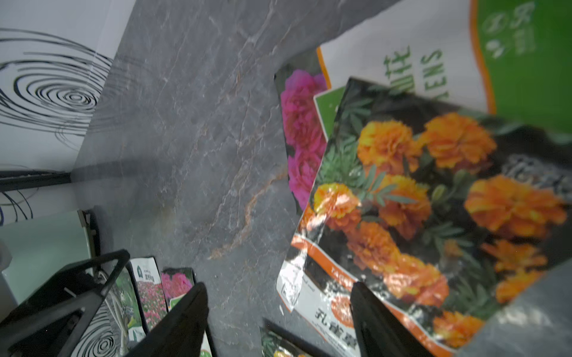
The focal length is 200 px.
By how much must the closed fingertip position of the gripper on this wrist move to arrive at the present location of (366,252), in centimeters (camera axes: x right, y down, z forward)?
(5.4, -0.7, 3.1)

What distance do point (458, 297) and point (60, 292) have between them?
412mm

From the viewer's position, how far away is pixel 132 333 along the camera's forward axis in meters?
0.477

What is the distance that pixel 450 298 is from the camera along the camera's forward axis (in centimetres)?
10.4

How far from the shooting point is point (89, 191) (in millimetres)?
547

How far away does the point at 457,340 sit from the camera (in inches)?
4.17

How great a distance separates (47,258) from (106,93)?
16.20 inches

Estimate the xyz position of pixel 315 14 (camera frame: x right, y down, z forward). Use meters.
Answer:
(0.023, -0.100, 0.131)

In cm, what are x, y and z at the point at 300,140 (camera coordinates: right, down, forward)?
(1.5, -2.6, 14.6)

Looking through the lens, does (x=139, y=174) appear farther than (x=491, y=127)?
Yes

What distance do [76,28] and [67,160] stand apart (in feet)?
1.698

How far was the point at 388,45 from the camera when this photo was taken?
0.364 ft

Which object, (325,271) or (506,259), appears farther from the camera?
(325,271)

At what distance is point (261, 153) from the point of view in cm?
17.5

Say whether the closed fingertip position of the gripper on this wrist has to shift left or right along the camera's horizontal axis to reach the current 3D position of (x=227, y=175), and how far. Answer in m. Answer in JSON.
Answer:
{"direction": "left", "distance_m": 0.055}

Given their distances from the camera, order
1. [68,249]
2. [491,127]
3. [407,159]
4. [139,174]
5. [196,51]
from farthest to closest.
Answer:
[68,249] > [139,174] > [196,51] > [407,159] > [491,127]

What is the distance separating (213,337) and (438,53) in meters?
0.352

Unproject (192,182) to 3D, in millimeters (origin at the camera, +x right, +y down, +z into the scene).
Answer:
(-107, 5, 244)

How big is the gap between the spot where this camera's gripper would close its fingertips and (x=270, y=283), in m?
0.107

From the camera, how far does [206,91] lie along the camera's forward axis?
205 millimetres

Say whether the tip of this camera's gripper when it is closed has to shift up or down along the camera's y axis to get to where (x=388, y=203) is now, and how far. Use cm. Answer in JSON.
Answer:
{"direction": "up", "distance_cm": 3.7}

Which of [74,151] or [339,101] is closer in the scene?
[339,101]

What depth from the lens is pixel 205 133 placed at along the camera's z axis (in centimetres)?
21.6

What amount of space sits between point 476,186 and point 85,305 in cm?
32.3

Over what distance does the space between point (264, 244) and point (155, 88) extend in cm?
23.7

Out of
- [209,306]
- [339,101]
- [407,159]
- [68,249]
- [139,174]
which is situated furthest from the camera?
[68,249]

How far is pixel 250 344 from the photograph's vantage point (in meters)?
0.224
